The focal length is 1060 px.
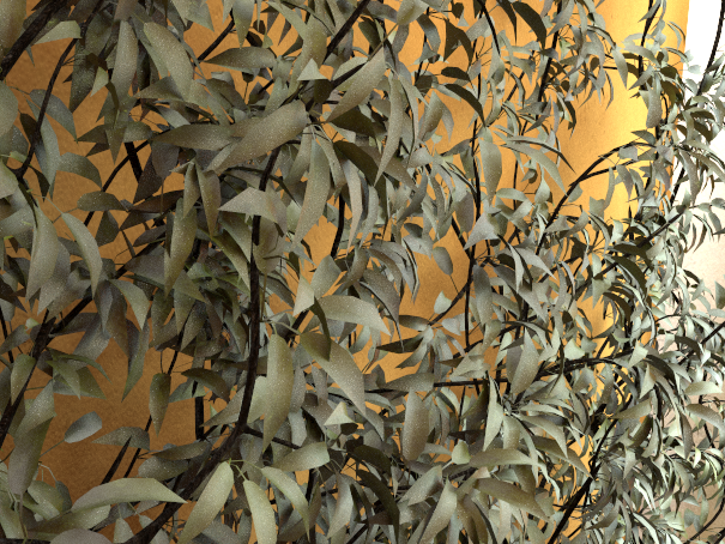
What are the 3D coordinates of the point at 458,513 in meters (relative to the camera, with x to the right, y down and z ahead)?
(0.09, 0.22, 0.97)

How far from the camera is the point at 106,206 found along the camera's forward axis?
978mm

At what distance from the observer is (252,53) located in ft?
3.55

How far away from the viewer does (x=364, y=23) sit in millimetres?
1296

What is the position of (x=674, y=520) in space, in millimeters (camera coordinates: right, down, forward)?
(623, 499, 2133)

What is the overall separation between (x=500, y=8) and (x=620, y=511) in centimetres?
102

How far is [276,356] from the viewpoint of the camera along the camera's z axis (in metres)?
0.78

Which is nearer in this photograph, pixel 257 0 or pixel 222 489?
pixel 222 489

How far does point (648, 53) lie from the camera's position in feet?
6.30

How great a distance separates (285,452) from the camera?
1146 millimetres

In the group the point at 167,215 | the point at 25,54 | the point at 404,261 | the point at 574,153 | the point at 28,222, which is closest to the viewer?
the point at 28,222

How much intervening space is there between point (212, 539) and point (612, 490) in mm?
569

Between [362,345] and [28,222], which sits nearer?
[28,222]

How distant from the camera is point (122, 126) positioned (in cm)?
101

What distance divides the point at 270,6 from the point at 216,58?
101 mm

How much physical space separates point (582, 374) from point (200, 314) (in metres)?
0.58

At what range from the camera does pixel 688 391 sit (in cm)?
157

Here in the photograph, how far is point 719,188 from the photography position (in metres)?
2.72

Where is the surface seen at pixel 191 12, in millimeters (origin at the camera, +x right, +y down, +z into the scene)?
(-160, -241, 1000)

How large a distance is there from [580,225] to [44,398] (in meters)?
0.69

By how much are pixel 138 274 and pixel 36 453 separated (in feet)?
0.94

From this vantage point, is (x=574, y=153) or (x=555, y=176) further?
(x=574, y=153)

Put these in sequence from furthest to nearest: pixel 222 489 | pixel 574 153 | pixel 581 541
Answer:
pixel 574 153 > pixel 581 541 > pixel 222 489
